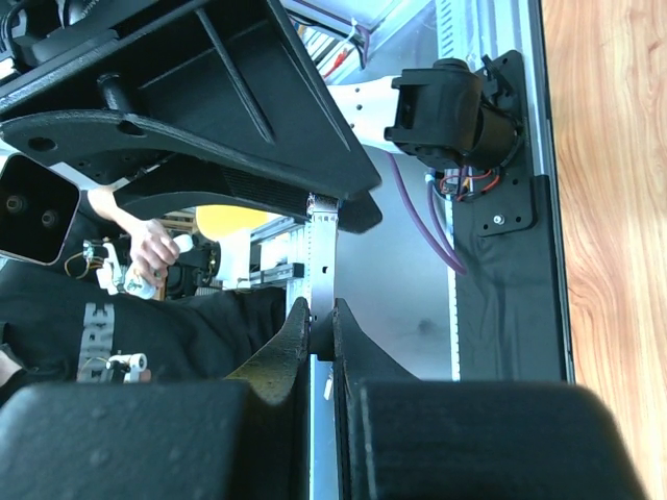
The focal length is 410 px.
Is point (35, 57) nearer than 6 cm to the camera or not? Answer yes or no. no
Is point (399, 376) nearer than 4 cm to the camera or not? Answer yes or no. no
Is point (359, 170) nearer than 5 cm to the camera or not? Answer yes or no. no
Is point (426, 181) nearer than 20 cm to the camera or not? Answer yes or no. no
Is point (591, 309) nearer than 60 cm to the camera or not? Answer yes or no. yes
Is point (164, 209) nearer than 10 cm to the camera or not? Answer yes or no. no
